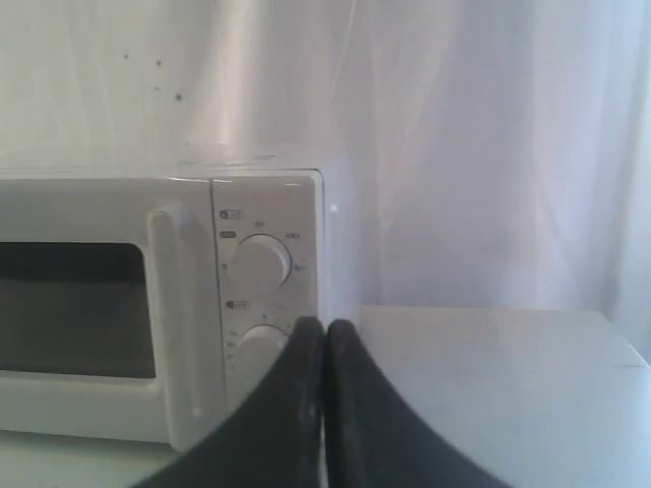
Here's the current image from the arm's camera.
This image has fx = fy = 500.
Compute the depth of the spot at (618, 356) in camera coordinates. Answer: approx. 22.9 inches
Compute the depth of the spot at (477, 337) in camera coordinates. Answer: approx. 25.6 inches
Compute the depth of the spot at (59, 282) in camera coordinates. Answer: approx. 17.5 inches
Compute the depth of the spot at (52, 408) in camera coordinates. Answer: approx. 18.2 inches
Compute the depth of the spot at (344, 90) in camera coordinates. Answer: approx. 30.2 inches
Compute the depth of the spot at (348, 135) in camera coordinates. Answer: approx. 30.8 inches
